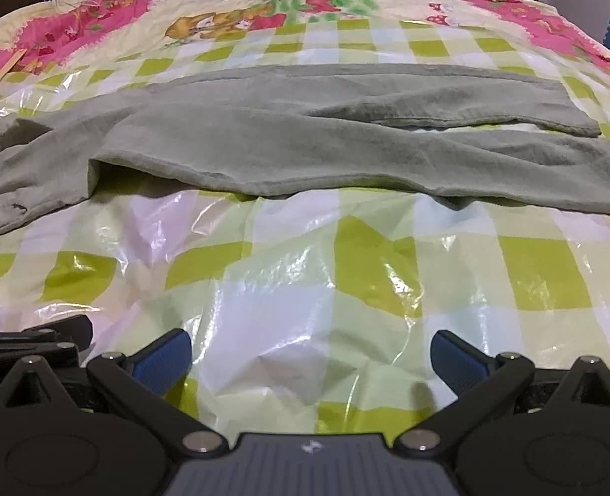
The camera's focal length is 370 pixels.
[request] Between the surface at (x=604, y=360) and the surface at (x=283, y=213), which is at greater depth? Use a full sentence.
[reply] Between the surface at (x=604, y=360) and the surface at (x=283, y=213), the one lying at greater depth is the surface at (x=283, y=213).
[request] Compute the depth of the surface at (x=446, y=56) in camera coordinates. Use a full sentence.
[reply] The z-distance from the camera to the surface at (x=446, y=56) is 450 mm.
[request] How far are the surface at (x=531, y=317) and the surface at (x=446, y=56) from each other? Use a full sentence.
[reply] The segment joining the surface at (x=531, y=317) and the surface at (x=446, y=56) has a length of 423 mm.
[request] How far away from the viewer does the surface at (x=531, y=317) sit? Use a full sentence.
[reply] The surface at (x=531, y=317) lies at roughly 174 mm from the camera.
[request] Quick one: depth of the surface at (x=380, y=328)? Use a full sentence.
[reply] The depth of the surface at (x=380, y=328) is 177 mm.
